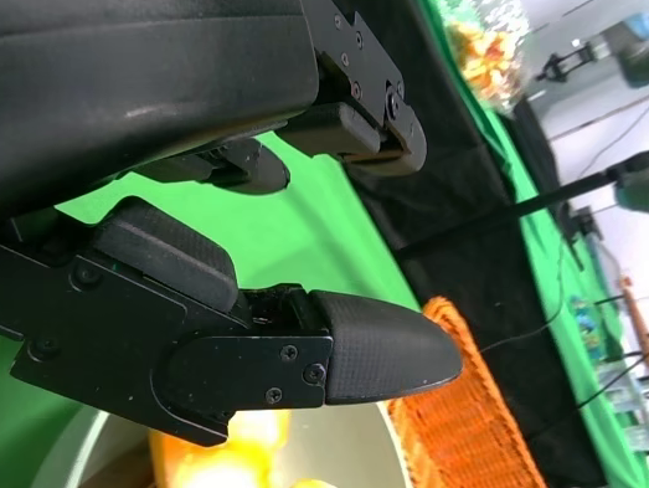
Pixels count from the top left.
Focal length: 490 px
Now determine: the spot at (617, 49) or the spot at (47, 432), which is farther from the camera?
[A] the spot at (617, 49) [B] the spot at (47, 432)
A
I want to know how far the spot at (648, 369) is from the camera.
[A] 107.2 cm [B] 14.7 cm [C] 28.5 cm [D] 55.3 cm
A
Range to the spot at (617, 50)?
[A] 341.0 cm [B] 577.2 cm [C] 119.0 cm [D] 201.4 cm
C
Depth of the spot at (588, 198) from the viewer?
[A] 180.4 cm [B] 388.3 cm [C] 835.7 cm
A
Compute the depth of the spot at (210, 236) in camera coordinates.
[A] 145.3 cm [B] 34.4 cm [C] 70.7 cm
B
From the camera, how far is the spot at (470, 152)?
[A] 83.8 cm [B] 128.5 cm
A
